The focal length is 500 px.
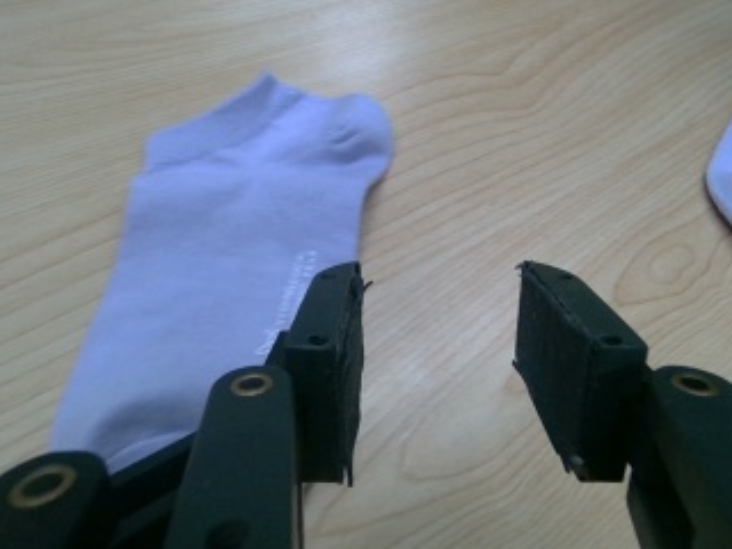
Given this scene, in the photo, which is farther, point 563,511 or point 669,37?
point 669,37

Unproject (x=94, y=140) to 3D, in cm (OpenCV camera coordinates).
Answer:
(-10.9, -5.4, 20.5)

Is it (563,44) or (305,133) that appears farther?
(563,44)

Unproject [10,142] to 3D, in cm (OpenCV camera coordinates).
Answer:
(-14.1, -5.2, 20.2)

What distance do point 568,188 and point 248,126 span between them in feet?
0.440

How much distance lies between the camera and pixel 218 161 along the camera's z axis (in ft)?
0.636

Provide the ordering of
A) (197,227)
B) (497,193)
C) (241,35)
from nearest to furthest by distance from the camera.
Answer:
(197,227), (497,193), (241,35)

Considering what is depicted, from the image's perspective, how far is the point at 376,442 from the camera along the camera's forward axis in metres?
0.149

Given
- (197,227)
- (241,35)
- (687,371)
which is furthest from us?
(241,35)

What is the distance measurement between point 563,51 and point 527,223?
0.386 ft

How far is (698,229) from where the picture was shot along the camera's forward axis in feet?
0.640

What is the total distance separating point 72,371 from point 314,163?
110 millimetres

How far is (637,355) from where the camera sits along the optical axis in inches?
2.71

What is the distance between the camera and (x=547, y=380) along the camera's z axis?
8.8 cm

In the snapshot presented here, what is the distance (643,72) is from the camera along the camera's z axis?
245 mm

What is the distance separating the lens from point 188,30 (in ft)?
0.799

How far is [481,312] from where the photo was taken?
0.565ft

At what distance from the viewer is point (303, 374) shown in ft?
0.241

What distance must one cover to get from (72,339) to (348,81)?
6.13 inches

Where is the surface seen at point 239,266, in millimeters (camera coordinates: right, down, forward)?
(-44, -3, 174)

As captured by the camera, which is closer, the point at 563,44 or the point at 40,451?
the point at 40,451

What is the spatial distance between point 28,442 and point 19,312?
0.044 m

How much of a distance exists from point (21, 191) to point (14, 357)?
0.225ft
